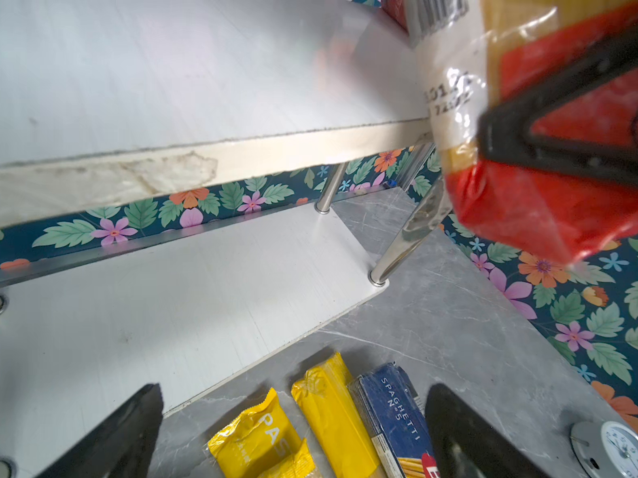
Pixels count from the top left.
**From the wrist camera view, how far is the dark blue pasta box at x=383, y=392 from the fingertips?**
29.7 centimetres

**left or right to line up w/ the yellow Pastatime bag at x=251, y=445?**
left

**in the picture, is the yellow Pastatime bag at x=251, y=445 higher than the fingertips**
no

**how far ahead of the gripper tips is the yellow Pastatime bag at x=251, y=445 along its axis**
12.0 centimetres

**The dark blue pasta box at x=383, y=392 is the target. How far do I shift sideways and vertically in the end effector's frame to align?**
11.2 centimetres to the right; 22.0 centimetres down

